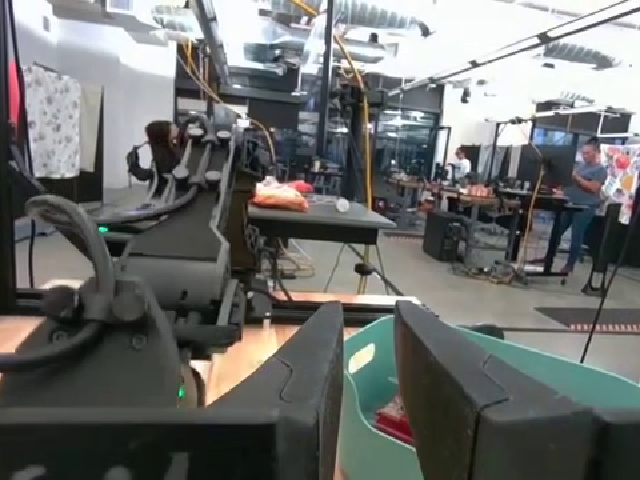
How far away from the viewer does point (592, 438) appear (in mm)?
37

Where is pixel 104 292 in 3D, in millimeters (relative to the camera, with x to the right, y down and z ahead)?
(-83, 20, 168)

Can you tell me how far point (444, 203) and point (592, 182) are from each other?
1.550 m

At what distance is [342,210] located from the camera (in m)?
1.153

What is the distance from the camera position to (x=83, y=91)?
494.1 centimetres

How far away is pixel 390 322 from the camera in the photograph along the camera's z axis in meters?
0.497

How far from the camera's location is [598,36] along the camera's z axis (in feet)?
15.192

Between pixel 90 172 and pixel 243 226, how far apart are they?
5.088m

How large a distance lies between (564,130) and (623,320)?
261.0cm

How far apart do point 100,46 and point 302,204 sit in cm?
499.4

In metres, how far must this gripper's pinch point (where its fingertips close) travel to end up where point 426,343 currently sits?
0.029

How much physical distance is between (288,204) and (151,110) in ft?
15.418

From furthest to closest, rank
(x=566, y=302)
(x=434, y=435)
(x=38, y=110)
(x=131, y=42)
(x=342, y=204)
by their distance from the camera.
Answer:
(x=131, y=42) → (x=38, y=110) → (x=566, y=302) → (x=342, y=204) → (x=434, y=435)

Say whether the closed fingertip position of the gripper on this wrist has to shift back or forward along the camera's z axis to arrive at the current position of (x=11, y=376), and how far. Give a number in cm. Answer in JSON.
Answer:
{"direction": "forward", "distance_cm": 4.5}

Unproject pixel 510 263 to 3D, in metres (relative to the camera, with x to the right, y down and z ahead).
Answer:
(1.944, 0.238, 4.348)

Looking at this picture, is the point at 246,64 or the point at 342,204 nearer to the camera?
the point at 342,204

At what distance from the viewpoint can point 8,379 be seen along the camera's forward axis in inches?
6.01

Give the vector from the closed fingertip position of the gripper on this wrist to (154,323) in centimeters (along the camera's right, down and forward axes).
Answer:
(-7.8, 1.4, 6.1)

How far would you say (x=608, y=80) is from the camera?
4989 mm

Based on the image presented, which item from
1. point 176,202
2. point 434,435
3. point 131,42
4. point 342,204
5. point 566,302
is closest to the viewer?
point 434,435

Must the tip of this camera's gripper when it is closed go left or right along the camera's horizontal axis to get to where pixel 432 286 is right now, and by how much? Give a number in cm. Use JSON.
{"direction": "right", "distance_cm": 98.5}

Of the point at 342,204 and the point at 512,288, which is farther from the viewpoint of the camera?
the point at 512,288

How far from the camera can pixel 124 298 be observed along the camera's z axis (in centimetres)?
16.8

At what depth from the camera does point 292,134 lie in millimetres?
5101

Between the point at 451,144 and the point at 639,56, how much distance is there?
7.440ft

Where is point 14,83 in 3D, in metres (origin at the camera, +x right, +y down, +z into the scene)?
(-0.496, -0.254, 0.708)
